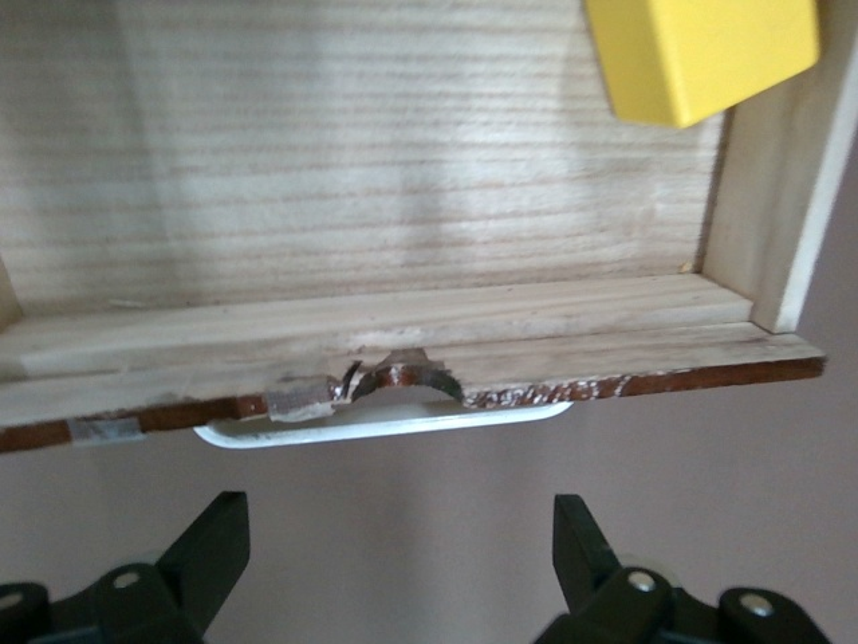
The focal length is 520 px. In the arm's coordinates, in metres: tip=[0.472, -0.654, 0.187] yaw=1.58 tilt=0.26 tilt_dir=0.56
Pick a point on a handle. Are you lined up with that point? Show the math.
Handle: at (389, 425)
Where the gripper would land: (389, 431)
Offset right in the picture ≈ 0.000 m
Offset up in the picture ≈ 0.003 m
Picture right, in the arm's axes = (cos(yaw), sin(yaw)) = (cos(1.58), sin(1.58)) = (-0.009, 1.000)
Picture up, in the arm's axes = (-sin(yaw), cos(yaw)) = (-1.000, -0.009)
Move = offset right × picture right + offset up × picture up = 0.000 × (-0.009, 1.000) + 0.003 × (-1.000, -0.009) = (-0.003, 0.000) m
New position = tip + move = (0.472, -0.654) + (-0.003, 0.000) = (0.469, -0.654) m
Distance to move = √((-0.003)² + 0.000²) = 0.003 m
Lined up (within 0.02 m)? 0.003 < 0.02, so yes
